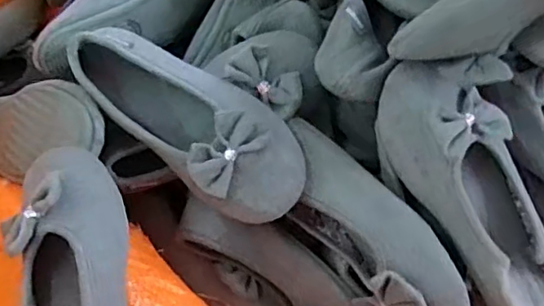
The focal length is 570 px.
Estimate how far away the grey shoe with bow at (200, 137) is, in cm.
49.5
